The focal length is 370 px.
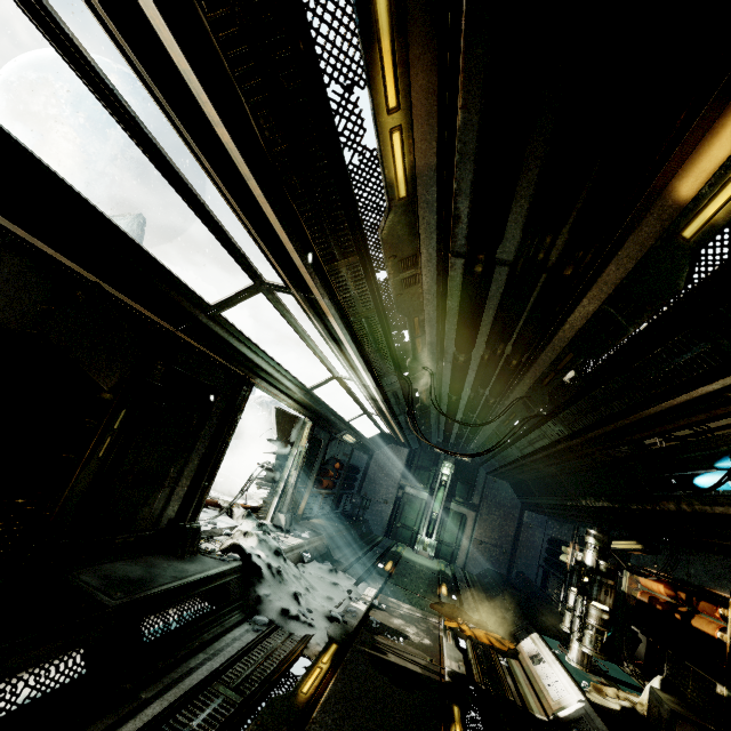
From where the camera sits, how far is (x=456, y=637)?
748 centimetres

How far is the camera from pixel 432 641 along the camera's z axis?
668 cm

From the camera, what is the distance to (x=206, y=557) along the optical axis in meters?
5.49

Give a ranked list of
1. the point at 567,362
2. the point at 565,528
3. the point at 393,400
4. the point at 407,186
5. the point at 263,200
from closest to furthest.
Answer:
the point at 263,200
the point at 407,186
the point at 567,362
the point at 393,400
the point at 565,528

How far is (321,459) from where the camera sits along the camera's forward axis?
35.3 ft

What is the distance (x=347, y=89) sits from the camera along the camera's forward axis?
7.46ft

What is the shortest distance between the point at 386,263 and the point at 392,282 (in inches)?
15.3

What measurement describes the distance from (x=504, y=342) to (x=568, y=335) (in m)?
1.13

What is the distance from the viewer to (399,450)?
689 inches

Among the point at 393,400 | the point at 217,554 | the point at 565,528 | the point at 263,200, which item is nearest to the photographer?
the point at 263,200

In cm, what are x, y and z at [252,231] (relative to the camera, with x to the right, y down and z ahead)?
(-102, -122, 331)

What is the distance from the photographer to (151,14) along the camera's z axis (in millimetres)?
1740

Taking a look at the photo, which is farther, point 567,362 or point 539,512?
point 539,512

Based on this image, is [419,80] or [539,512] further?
[539,512]

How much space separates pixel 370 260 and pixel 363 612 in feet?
20.9

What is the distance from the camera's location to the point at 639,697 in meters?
6.06

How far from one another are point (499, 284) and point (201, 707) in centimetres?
519

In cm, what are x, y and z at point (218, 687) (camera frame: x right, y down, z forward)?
(-144, 316, 359)

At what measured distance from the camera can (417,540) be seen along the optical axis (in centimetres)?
1545

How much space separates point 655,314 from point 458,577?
42.7 feet

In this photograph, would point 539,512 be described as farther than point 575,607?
Yes

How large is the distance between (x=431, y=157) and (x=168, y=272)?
2719 mm

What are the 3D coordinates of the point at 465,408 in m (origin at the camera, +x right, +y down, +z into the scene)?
(2.57, 1.10, 9.41)
